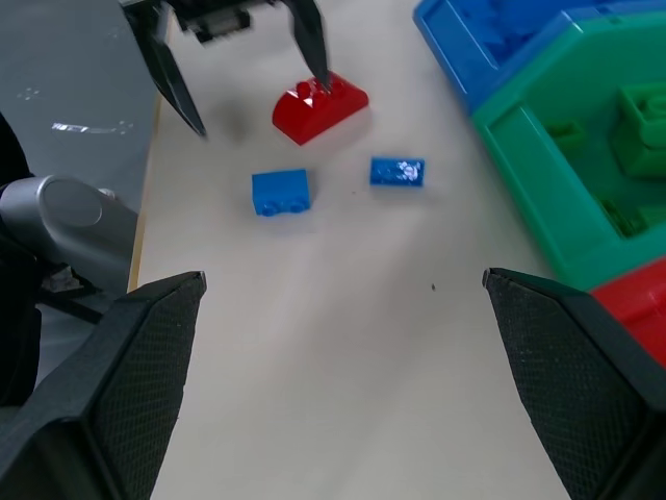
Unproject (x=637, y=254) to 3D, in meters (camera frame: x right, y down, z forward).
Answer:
(0.119, 0.002, 0.156)

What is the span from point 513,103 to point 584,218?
0.243 feet

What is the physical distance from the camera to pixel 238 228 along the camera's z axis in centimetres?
23.4

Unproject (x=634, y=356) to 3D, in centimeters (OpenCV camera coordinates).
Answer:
(4.7, 1.6, 6.2)

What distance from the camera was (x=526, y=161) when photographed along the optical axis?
20.3 cm

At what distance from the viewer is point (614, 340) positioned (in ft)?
0.214

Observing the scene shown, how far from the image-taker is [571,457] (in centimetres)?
6.9

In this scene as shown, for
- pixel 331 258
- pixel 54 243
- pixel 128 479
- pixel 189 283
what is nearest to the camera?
pixel 128 479

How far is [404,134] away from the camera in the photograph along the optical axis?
26.8 centimetres

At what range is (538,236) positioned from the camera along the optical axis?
0.191 metres

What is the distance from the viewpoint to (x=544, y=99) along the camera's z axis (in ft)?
0.707

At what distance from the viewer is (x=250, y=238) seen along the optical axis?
0.754 feet

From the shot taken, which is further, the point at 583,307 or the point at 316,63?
the point at 316,63

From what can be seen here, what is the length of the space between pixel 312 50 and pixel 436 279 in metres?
0.141

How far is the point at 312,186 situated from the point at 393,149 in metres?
0.059

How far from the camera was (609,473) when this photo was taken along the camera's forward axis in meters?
0.061

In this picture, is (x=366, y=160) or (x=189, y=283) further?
(x=366, y=160)

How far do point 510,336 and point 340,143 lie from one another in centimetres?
19.9

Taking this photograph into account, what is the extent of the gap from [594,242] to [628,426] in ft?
0.446

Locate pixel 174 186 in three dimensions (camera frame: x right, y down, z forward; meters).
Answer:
(-0.094, -0.038, 0.250)

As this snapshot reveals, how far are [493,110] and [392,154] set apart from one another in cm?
6.3

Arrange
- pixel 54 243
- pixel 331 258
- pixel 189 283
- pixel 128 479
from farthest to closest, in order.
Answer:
pixel 54 243 → pixel 331 258 → pixel 189 283 → pixel 128 479
